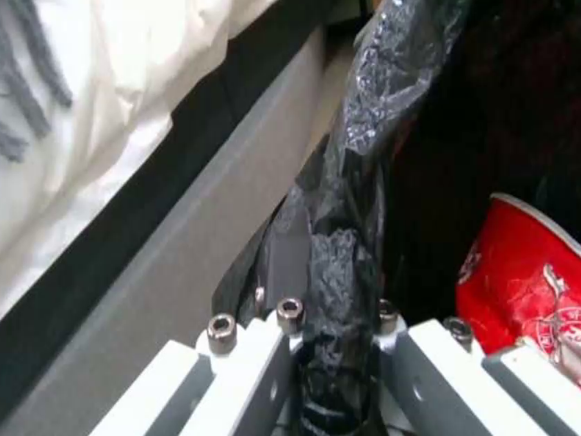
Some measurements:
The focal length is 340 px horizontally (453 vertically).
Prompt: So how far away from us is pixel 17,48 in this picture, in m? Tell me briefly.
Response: Pixel 17,48 sits 0.29 metres from the camera.

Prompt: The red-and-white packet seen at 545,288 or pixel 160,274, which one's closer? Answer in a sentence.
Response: Between pixel 160,274 and the red-and-white packet seen at 545,288, the one more in the foreground is the red-and-white packet seen at 545,288.

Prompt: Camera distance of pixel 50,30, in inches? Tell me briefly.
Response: Pixel 50,30 has a depth from the camera of 12 inches.

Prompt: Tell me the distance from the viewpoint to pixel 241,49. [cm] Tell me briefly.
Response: Measured from the camera, pixel 241,49 is 62 centimetres away.

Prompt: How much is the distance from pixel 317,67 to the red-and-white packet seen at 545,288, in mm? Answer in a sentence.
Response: The direct distance between pixel 317,67 and the red-and-white packet seen at 545,288 works out to 962 millimetres.

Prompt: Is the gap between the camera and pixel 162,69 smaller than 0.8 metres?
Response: Yes

